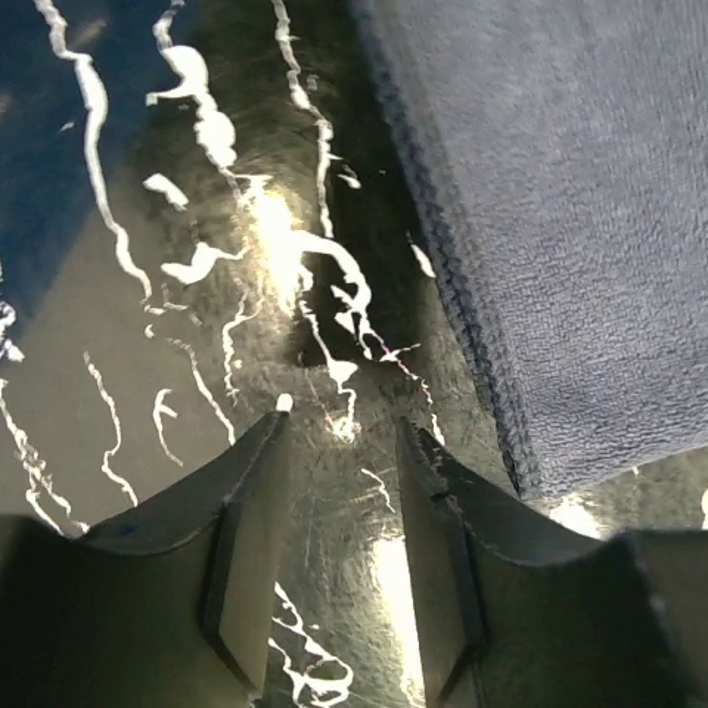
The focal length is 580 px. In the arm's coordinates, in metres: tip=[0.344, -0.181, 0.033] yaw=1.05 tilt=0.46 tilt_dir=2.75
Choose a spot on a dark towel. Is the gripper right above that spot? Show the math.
Dark towel: at (611, 155)
Going straight down, the gripper lands at: (348, 394)
Offset right in the image ~ 0.059 m
Offset up in the image ~ 0.068 m
Image right, in the arm's axes = (cos(yaw), sin(yaw)) = (cos(1.05), sin(1.05)) = (0.498, 0.867)
Image up, in the arm's axes = (-sin(yaw), cos(yaw)) = (-0.867, 0.498)
Move = offset right * image right + offset up * image up = 0.059 * (0.498, 0.867) + 0.068 * (-0.867, 0.498) = (-0.030, 0.085) m
Goal = tip + move = (0.344, -0.181) + (-0.030, 0.085) = (0.314, -0.096) m
Length of the move = sqrt((-0.030)**2 + 0.085**2) = 0.090 m
Lined up (within 0.02 m)? 0.090 >= 0.02, so no
